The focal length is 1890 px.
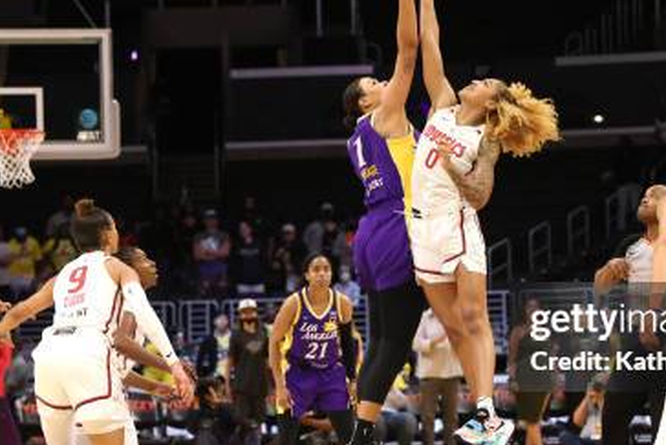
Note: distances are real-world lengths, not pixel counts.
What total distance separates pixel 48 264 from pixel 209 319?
3.26 metres

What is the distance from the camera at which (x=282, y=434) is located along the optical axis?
46.4 ft

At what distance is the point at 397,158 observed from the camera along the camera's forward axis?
1032 cm

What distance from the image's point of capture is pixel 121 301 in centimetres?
1010

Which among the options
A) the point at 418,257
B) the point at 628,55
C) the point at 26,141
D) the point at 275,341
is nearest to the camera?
the point at 418,257

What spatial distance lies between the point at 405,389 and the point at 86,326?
12.1 m

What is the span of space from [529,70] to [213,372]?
13.9 m

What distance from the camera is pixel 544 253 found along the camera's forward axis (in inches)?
1236

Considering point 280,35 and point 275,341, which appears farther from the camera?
point 280,35

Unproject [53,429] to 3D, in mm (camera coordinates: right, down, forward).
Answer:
(-1500, 1112, 10222)

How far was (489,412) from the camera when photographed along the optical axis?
9863mm

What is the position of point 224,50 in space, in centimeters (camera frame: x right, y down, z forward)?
(-204, -323, 3553)

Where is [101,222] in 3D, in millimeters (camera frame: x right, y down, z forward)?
(-1257, 0, 10308)

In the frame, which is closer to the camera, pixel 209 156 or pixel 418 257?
pixel 418 257

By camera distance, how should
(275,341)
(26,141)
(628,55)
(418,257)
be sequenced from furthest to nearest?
(628,55) > (26,141) > (275,341) > (418,257)

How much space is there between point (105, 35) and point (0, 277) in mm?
8699

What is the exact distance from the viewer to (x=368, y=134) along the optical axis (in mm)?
10404

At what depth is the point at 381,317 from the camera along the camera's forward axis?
33.5 ft

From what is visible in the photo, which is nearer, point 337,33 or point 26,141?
point 26,141

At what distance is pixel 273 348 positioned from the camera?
14.2 meters

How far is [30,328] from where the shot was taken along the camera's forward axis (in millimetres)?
25534

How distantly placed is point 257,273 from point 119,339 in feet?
55.8

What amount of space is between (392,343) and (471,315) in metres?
0.46
